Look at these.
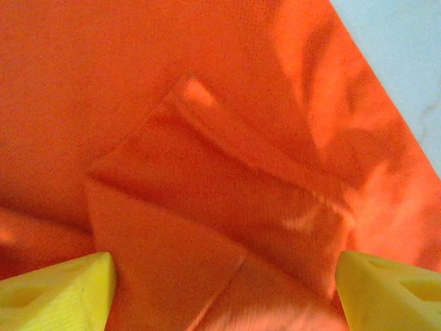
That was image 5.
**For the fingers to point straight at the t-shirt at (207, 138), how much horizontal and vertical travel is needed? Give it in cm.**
About 0.8 cm left and 3.3 cm up.

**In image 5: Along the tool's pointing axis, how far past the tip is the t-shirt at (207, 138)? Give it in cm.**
3.8 cm or so.

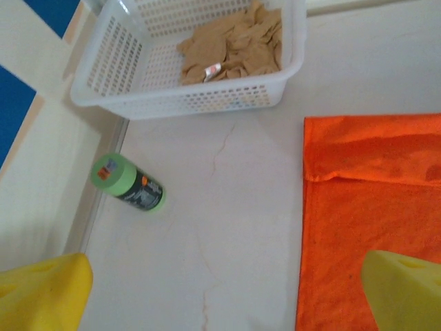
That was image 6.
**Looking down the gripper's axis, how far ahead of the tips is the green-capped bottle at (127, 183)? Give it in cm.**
The green-capped bottle at (127, 183) is 21.8 cm ahead.

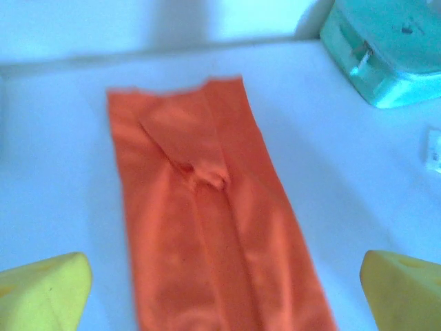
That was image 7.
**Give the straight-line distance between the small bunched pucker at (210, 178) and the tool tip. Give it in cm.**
Something like 30.7 cm.

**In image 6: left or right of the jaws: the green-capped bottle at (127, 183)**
Easy: left.

